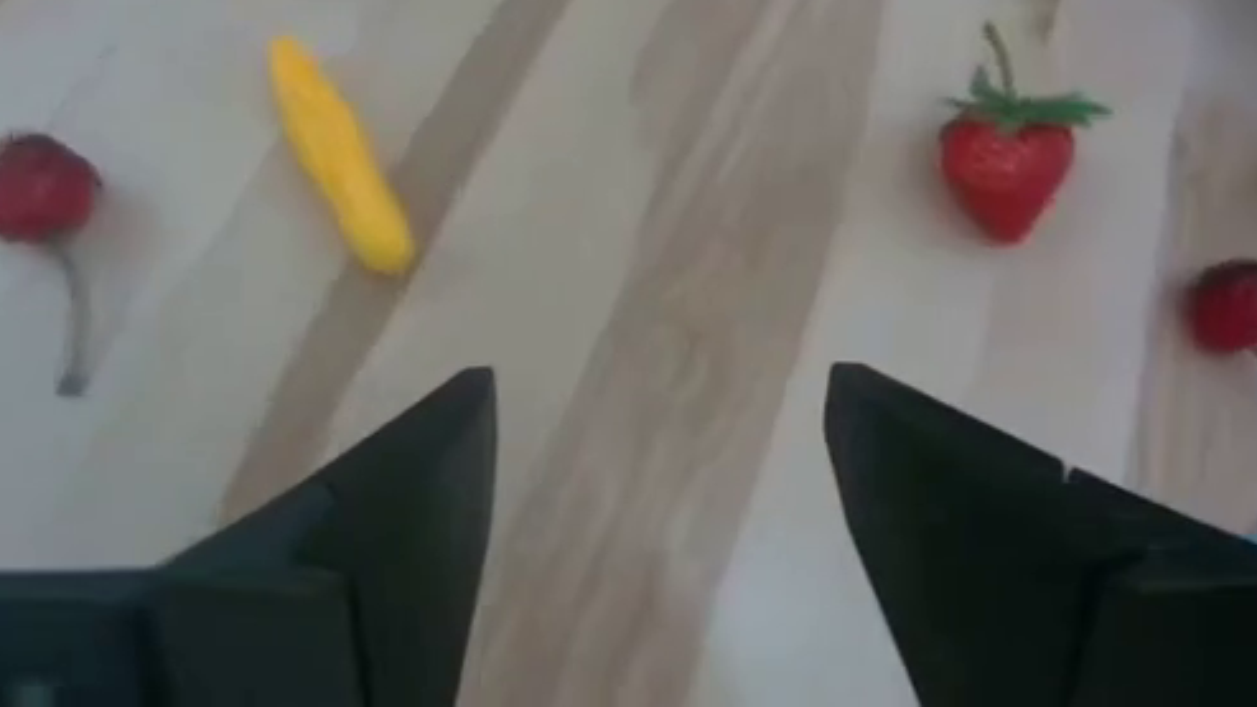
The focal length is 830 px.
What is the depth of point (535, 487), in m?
0.177
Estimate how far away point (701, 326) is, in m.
0.197
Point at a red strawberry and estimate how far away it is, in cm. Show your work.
Location: (1003, 138)
Endpoints: (956, 109), (1061, 176)
Apparent size = √((1061 - 956)² + (176 - 109)²) = 125 px
Actual size ≈ 3.0 cm
Distance = focal length · actual size / apparent size = 830 · 3.0 / 125 = 19.9 cm
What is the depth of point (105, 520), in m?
0.160
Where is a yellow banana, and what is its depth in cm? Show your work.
Location: (319, 120)
Endpoints: (307, 172), (366, 142)
Apparent size = √((366 - 307)² + (172 - 142)²) = 66 px
Actual size ≈ 1.5 cm
Distance = focal length · actual size / apparent size = 830 · 1.5 / 66 = 18.9 cm
